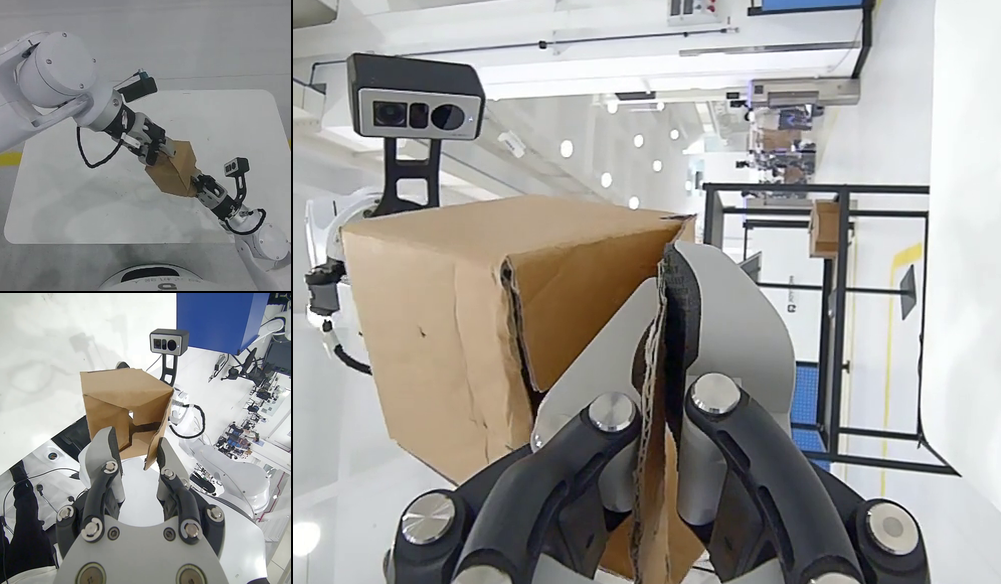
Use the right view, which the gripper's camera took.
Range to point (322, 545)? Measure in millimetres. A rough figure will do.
3413 millimeters

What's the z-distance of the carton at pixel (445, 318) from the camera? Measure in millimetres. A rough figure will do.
123 millimeters

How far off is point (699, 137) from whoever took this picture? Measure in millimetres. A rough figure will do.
5690 millimeters

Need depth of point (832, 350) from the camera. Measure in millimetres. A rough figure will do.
1439 millimeters

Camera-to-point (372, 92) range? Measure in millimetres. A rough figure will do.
238 millimeters

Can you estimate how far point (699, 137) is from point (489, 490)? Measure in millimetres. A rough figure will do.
5940 millimeters

